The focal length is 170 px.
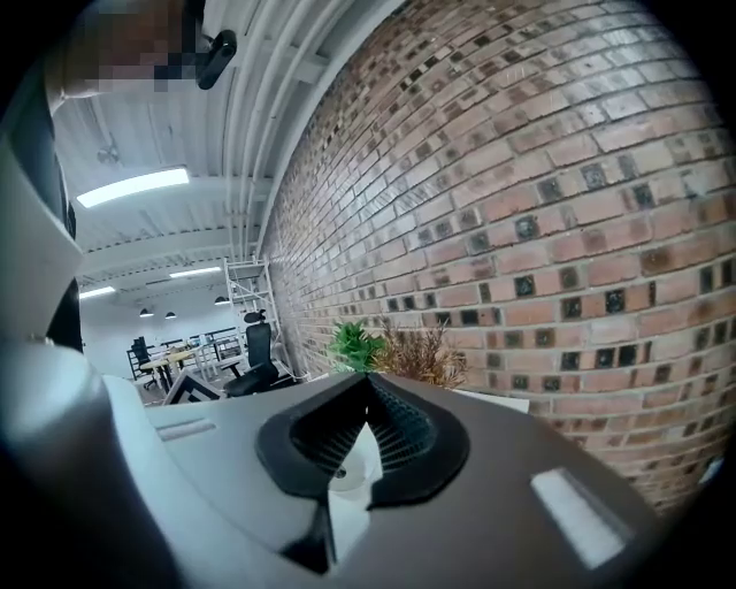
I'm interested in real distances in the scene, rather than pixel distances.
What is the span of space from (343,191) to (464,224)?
57.5 cm

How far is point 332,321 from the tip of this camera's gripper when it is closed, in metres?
0.948

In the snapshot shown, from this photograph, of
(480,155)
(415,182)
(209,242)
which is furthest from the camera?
(209,242)

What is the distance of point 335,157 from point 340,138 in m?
0.095

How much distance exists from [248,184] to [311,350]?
1.893 m

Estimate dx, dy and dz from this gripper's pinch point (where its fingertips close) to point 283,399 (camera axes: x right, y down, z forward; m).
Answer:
(-0.031, -0.005, -0.042)

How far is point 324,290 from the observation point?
1024 millimetres

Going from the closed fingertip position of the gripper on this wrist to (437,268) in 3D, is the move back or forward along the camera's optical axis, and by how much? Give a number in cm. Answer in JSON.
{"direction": "forward", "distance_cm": 35.8}

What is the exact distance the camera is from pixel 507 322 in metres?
0.342

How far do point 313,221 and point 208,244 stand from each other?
3.210 meters

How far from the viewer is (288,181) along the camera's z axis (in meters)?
1.298

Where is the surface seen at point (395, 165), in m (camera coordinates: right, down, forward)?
(0.085, -0.410, 0.500)

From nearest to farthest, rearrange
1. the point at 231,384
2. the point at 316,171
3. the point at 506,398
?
the point at 506,398 → the point at 316,171 → the point at 231,384

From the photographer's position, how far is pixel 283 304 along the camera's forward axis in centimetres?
201.0

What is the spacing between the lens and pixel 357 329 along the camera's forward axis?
1.770 ft

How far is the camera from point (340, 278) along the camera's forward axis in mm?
863

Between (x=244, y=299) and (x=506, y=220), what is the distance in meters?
2.826

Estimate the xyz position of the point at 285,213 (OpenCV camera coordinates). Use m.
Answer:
(-0.767, -0.699, 1.441)

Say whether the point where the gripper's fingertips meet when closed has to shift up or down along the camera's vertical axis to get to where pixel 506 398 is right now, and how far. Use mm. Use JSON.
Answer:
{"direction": "down", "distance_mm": 234}

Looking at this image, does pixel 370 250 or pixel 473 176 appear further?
pixel 370 250

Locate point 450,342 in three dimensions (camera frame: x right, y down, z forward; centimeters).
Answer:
(23.5, 15.4, 46.7)

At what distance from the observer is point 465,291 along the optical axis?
1.363 feet

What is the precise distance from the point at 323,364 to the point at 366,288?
0.891 metres

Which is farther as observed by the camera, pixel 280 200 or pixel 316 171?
pixel 280 200

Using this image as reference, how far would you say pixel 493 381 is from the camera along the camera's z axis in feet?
1.230

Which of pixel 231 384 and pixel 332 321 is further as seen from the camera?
pixel 231 384

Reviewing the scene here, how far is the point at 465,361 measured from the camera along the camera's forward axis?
0.436 m
